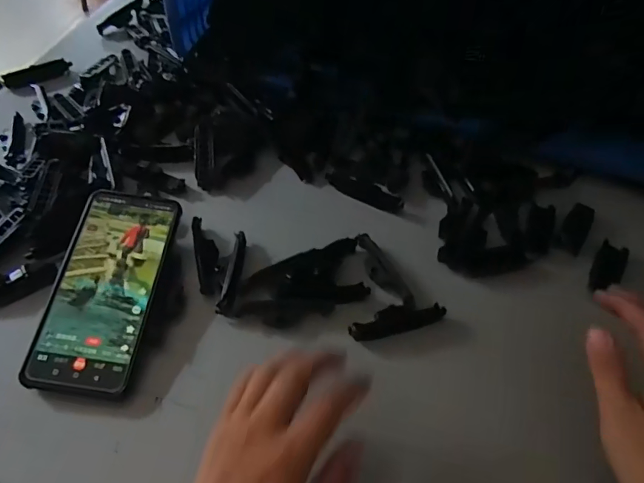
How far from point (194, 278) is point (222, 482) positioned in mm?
186

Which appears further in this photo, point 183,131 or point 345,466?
point 183,131

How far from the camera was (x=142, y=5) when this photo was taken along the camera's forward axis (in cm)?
65.2

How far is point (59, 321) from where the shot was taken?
13.54 inches

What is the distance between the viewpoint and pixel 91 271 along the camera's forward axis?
366 mm

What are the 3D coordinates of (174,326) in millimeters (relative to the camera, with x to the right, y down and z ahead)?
(-119, 68, 365)

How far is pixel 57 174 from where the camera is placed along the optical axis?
1.418 feet

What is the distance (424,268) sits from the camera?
1.372ft

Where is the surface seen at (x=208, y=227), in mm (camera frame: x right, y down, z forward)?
(-111, -13, 441)

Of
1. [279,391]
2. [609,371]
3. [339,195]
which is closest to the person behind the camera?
[279,391]

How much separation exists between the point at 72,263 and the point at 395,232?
0.29 metres

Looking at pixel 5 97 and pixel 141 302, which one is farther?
pixel 5 97

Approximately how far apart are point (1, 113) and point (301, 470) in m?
0.50

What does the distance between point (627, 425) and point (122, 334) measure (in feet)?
1.12

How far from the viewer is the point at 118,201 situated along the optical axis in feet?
1.31

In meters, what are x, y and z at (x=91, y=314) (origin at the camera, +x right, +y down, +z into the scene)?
(-0.180, 0.057, 0.350)

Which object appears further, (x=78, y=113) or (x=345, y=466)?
(x=78, y=113)

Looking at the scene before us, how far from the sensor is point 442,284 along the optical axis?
1.326 ft

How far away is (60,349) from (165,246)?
0.363 feet

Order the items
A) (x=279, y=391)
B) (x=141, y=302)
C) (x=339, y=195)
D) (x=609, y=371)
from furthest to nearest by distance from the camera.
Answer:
(x=339, y=195)
(x=141, y=302)
(x=609, y=371)
(x=279, y=391)

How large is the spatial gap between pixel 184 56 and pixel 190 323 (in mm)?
336

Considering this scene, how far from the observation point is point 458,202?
46.5cm

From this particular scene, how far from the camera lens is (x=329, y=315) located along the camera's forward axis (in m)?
0.39
